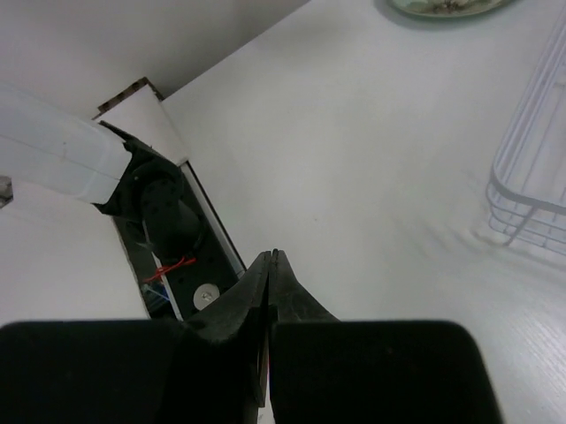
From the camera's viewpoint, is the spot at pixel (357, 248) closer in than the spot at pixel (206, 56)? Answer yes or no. yes
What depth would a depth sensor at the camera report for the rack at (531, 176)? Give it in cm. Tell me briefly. Depth: 32.2 centimeters.
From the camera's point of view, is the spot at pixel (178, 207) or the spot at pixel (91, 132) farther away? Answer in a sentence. The spot at pixel (178, 207) is the more distant one.
